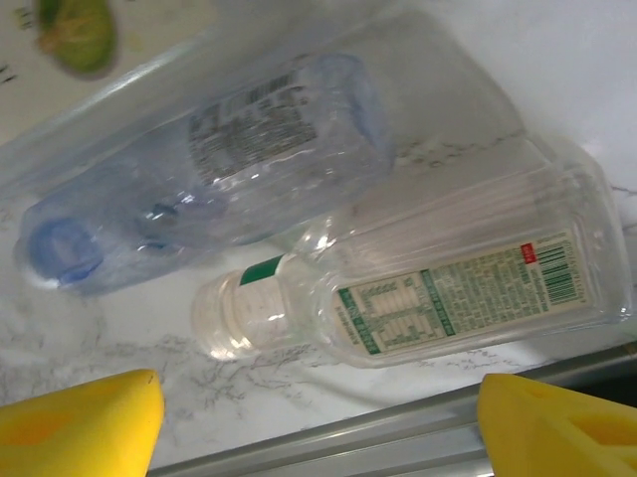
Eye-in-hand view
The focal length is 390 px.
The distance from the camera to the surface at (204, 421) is 0.28 meters.
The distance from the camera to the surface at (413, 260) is 0.12 meters.
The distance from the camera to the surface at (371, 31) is 0.15 meters.
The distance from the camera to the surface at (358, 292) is 0.13 meters.
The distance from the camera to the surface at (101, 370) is 0.28 meters.
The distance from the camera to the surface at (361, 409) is 0.24 meters.
